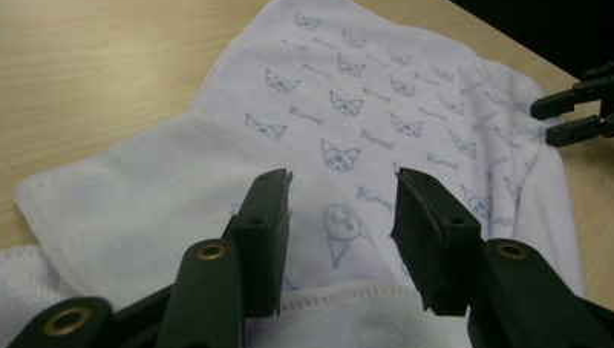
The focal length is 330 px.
(1) Is the surface at [570, 200] at less than 7.7in from the camera?
Solution: No
(2) Identify the one closer to the camera: the surface at [470, 100] or the surface at [2, 69].
Solution: Of the surface at [470, 100] and the surface at [2, 69], the shallower in depth is the surface at [2, 69].
(3) Tell which is farther away: the surface at [509, 42] or the surface at [104, 112].
Solution: Checking the surface at [509, 42] against the surface at [104, 112], the farther from the camera turns out to be the surface at [509, 42].
(4) What's the z-distance of the surface at [551, 210] from the camera?
Solution: The camera is separated from the surface at [551, 210] by 9.9in.
